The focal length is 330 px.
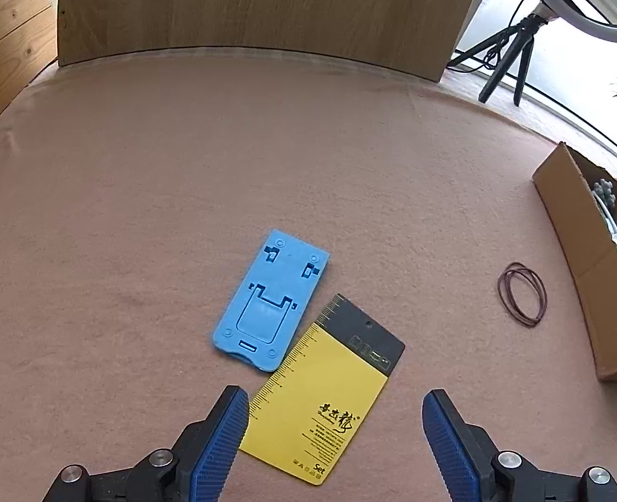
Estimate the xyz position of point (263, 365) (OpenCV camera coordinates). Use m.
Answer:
(-0.022, 0.054, 0.152)

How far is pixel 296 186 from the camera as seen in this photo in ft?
0.75

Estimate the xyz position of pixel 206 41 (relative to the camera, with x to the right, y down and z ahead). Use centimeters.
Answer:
(-13.4, -27.5, 35.3)

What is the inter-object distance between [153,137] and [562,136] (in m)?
0.70

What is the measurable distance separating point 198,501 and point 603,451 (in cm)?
29.6

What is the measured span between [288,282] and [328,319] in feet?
0.10

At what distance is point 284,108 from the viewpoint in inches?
11.26

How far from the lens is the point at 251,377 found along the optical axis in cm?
15.0

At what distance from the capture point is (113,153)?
0.723 ft

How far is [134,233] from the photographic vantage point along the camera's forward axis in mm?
184

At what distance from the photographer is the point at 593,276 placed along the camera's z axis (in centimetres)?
21.9

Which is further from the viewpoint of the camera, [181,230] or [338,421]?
[181,230]

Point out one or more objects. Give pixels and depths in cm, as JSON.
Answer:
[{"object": "yellow card", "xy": [328, 399], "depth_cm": 14.9}, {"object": "small black tripod", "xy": [507, 60], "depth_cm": 39.1}]

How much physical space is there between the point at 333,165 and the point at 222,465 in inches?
8.58

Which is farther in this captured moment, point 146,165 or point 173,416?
point 146,165

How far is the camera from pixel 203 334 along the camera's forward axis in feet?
0.52

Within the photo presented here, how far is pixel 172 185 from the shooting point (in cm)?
21.0
